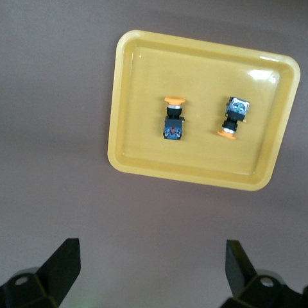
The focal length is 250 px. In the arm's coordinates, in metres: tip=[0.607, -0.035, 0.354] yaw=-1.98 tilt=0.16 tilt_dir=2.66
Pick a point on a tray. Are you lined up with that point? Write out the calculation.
Tray: at (133, 168)
Spot straight below the gripper: (166, 139)
Offset right in the picture ≈ -0.067 m
Offset up in the picture ≈ -0.062 m
Picture right, in the arm's axes = (cos(yaw), sin(yaw)) = (cos(-1.98), sin(-1.98)) = (-0.398, -0.917)
Picture up, in the arm's axes = (-sin(yaw), cos(yaw)) = (0.917, -0.398)
Move = offset right × picture right + offset up × picture up = -0.067 × (-0.398, -0.917) + (-0.062) × (0.917, -0.398) = (-0.030, 0.086) m
New position = tip + move = (0.607, -0.035) + (-0.030, 0.086) = (0.577, 0.051) m
Length of the move = √((-0.030)² + 0.086²) = 0.091 m
Lined up (within 0.02 m)? 0.091 ≥ 0.02, so no
